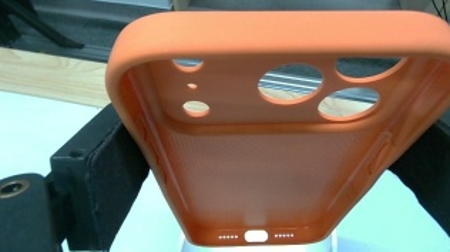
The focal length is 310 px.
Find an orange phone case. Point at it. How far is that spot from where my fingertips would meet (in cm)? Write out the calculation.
Where the fingertips would meet: at (265, 108), depth: about 11.2 cm
Orange phone case: at (282, 155), depth: about 9.4 cm
Ahead = object depth - fingertip depth = 9.4 - 11.2 = -1.8 cm
Right of the fingertips: about 0.4 cm
Down from the fingertips: about 1.3 cm
Straight-line distance = sqrt(ahead^2 + right^2 + down^2) = sqrt((-1.8)^2 + 0.4^2 + 1.3^2) = 2.3 cm
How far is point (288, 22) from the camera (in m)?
0.06
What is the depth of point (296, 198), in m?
0.13
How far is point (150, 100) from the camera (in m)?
0.07
